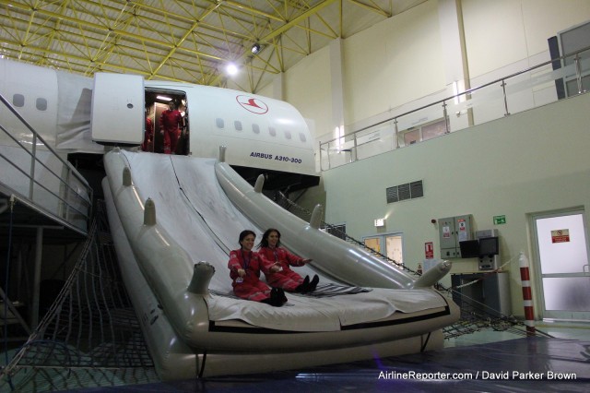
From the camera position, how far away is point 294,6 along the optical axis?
15977mm

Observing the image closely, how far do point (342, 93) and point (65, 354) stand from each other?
44.2 ft

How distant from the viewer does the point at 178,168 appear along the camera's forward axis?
7758 millimetres

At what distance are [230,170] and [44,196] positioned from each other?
9.66 feet

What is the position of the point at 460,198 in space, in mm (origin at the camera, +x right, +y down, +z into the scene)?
(2978, 41, 8109)

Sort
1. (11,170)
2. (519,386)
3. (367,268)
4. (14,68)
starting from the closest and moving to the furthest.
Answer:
(519,386), (367,268), (11,170), (14,68)

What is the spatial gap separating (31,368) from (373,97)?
12.9m

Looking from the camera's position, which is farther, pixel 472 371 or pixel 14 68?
pixel 14 68

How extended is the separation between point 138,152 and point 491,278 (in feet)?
20.6

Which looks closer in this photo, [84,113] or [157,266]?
[157,266]

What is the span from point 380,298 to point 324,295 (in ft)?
2.32

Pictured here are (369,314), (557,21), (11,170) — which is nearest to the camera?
(369,314)

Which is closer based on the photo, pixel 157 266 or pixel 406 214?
pixel 157 266

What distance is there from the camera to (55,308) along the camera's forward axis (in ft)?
14.6

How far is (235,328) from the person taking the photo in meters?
3.09

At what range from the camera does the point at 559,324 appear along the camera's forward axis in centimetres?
638

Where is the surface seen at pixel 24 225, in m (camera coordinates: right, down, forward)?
(-3.56, 0.38, 5.94)

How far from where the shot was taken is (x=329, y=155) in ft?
39.4

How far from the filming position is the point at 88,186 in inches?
325

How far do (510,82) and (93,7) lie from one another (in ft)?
46.7

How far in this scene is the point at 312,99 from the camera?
56.9 feet

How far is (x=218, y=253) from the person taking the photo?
5.41 meters

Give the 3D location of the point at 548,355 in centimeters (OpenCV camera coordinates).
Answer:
(209, 131, 370)
